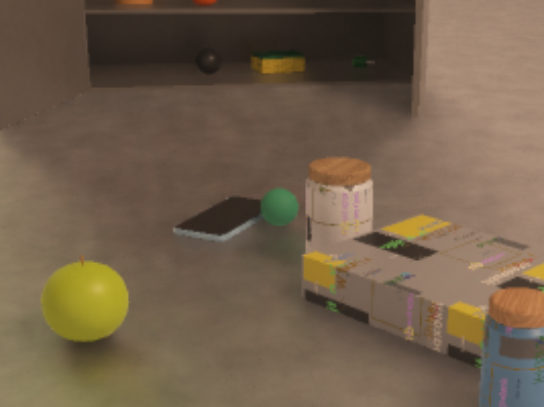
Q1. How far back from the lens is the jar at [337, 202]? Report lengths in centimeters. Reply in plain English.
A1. The distance from the camera to the jar at [337, 202] comes out to 112.9 cm.

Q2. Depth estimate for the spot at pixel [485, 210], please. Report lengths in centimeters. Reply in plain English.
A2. The camera is separated from the spot at pixel [485, 210] by 139.1 cm.

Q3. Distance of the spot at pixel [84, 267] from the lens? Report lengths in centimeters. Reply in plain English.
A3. The spot at pixel [84, 267] has a depth from the camera of 99.0 cm.

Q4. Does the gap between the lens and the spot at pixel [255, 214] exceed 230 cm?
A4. No

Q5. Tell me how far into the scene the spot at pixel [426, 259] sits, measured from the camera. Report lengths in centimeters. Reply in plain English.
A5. Seen from the camera, the spot at pixel [426, 259] lies at a depth of 106.7 cm.

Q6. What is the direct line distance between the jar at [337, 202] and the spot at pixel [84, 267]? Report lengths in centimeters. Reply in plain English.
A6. In the real scene, the jar at [337, 202] and the spot at pixel [84, 267] are separated by 29.2 cm, point to point.

